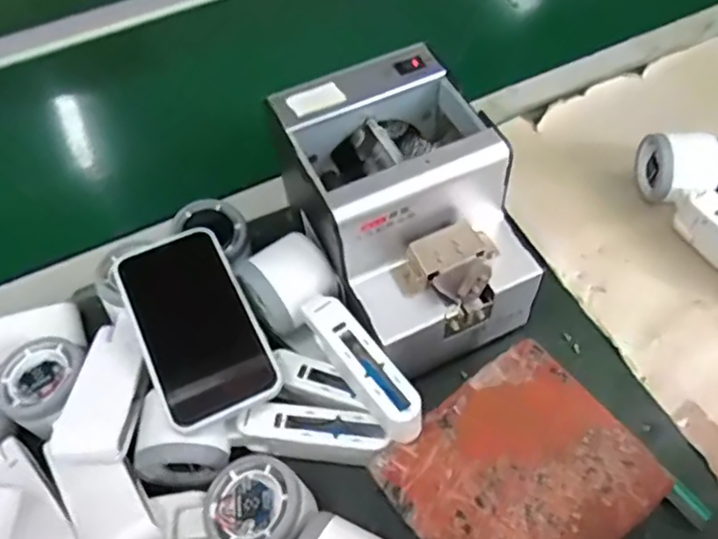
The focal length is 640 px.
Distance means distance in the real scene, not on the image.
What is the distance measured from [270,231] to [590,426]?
0.975 feet

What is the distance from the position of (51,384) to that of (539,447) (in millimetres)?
323

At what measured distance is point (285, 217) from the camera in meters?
0.551

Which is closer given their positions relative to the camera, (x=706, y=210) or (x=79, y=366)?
(x=79, y=366)

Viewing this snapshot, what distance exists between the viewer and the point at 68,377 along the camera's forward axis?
437 mm

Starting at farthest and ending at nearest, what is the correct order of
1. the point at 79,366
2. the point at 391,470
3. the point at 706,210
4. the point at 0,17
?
the point at 0,17, the point at 706,210, the point at 79,366, the point at 391,470

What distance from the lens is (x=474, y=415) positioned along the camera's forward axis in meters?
0.412

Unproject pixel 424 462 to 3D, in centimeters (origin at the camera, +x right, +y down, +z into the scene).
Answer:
(4.1, 12.1, 39.9)

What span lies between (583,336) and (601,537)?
158 mm

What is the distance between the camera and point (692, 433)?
43.5cm

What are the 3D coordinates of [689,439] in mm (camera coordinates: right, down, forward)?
(232, 119, 434)

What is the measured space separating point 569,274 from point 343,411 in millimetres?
221

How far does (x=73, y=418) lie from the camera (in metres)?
0.410

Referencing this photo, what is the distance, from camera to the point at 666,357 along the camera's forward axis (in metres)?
0.466

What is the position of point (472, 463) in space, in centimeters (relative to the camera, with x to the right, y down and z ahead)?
(7.1, 12.1, 39.6)

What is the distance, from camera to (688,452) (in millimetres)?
428

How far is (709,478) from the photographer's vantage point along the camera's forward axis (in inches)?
16.40

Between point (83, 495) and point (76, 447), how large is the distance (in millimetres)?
29

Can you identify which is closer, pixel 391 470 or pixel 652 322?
pixel 391 470

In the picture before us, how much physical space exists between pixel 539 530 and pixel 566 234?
25.8 cm

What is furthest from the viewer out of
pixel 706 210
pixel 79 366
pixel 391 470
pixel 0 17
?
pixel 0 17

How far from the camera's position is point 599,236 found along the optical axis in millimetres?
535

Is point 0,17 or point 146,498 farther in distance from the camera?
point 0,17
